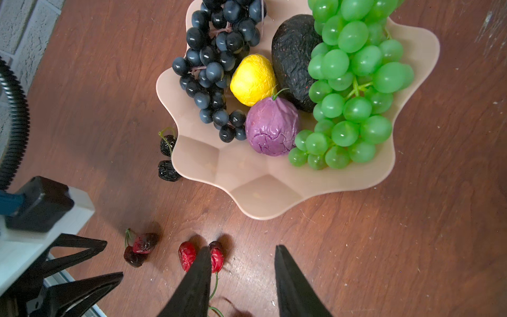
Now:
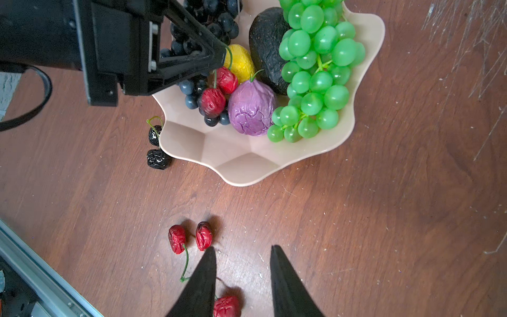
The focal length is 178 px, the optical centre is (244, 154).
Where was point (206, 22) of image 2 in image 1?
[225, 29]
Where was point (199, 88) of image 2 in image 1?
[215, 101]
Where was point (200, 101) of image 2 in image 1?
[216, 116]
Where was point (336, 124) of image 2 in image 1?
[372, 159]
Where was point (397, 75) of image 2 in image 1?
[441, 95]
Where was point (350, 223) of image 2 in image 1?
[375, 259]
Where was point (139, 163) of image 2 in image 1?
[150, 172]
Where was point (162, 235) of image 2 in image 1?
[171, 249]
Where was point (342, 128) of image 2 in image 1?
[380, 166]
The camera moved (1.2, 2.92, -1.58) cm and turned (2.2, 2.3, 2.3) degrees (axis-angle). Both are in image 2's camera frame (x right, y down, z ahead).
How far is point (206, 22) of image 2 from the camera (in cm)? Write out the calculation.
In image 1: (225, 29)
Lens distortion: small, but non-square pixels can throw off triangulation
Estimated depth ~ 21.0 cm
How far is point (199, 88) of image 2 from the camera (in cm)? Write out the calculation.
In image 1: (215, 101)
Lens distortion: small
Without the rotation = (215, 101) rotated by (-2.2, -2.3, -2.3) degrees = (206, 109)
Parallax in y = 109 - 88 = 21 px
Pixels from centre = 109 - 154 = -45 px
Depth = (focal length * move down - pixels from centre * move ahead) / parallax = (178 * 2.92 - (-45) * (-1.58)) / 21 = (519.76 - 71.1) / 21 = 448.66 / 21 = 21.4 cm
